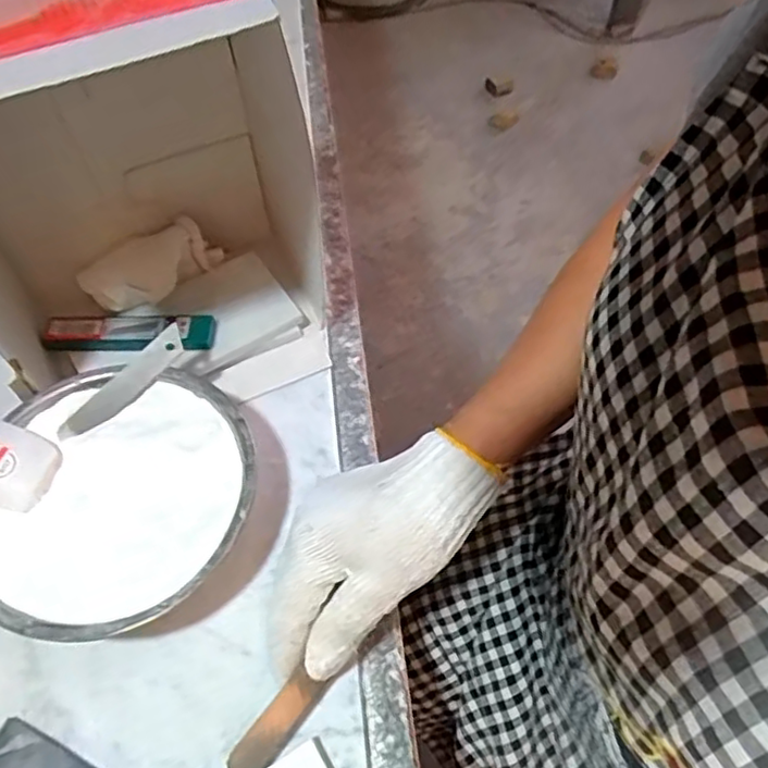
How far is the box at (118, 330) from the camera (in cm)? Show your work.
Edge pixels: (42, 334), (215, 331)
True size ~ 12.0 cm
Size in pixels = sqrt((215 - 42)**2 + (334 - 331)**2) = 173 px
Focal length ~ 690 px
Depth = focal length * true size / size in pixels = 690 * 12.0 / 173 = 47.9 cm
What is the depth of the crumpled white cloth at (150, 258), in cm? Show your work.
Edge pixels: (95, 302), (202, 233)
True size ~ 9.1 cm
Size in pixels = sqrt((202 - 95)**2 + (302 - 233)**2) = 127 px
Depth = focal length * true size / size in pixels = 690 * 9.1 / 127 = 49.4 cm
